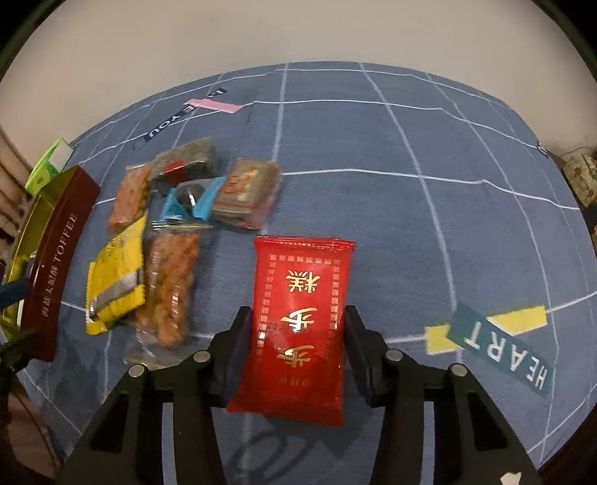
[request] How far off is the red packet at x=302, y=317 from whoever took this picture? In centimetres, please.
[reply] 11.4 centimetres
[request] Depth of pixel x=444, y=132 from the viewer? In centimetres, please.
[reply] 19.4 centimetres
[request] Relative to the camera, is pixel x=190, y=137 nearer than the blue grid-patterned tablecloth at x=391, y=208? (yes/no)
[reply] no
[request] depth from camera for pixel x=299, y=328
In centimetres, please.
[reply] 11.2 centimetres
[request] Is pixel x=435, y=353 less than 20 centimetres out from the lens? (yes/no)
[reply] yes
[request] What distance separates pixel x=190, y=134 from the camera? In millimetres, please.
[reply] 223 millimetres
